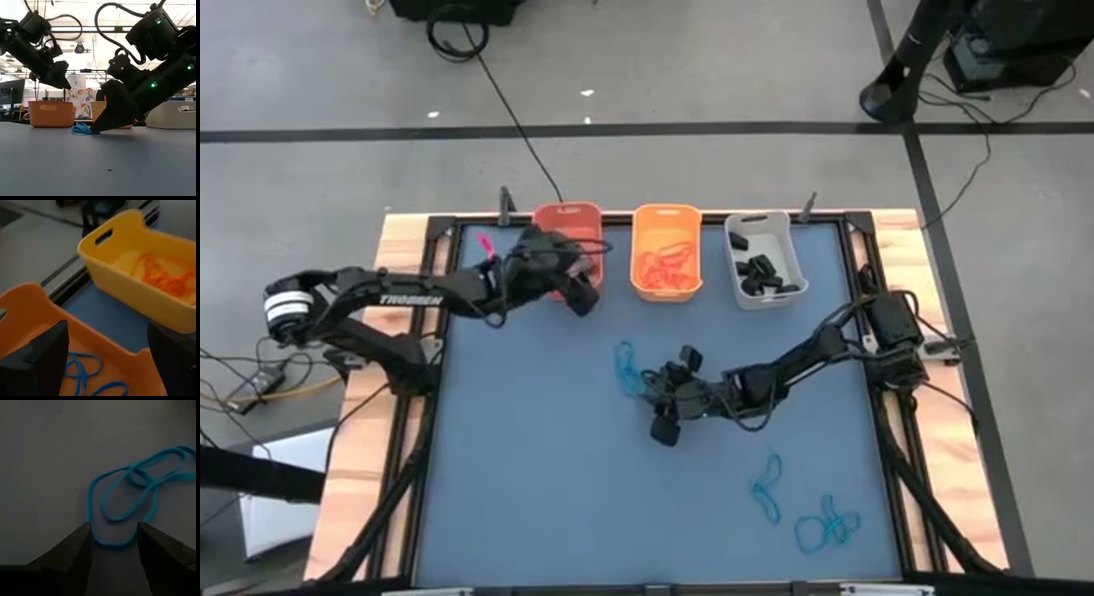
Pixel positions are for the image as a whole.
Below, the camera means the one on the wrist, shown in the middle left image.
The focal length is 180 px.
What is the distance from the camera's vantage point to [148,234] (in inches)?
12.31

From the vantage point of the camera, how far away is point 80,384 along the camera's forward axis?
209 mm

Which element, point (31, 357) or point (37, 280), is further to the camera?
point (37, 280)

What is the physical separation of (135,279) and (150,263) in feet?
0.445

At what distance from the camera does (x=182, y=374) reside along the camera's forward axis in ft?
0.240

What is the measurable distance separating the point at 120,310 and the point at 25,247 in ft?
7.052

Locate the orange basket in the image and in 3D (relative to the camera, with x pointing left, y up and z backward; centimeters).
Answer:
[1,331], at (12.8, -4.4, -22.9)

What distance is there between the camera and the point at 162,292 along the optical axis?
182 millimetres

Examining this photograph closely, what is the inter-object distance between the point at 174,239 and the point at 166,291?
0.292ft

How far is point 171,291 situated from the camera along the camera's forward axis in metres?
0.266

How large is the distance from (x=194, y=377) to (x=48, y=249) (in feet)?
6.918

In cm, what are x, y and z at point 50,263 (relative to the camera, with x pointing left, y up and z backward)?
(49.4, 35.2, -181.7)

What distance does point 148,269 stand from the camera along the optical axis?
0.310 meters

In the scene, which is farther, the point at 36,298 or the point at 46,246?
the point at 46,246

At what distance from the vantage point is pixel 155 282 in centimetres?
27.9

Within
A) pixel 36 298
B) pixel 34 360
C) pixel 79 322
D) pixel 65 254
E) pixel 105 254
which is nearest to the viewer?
pixel 34 360

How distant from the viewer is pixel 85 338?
0.742 ft

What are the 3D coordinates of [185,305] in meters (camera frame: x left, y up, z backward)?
(-0.084, -0.008, -0.170)
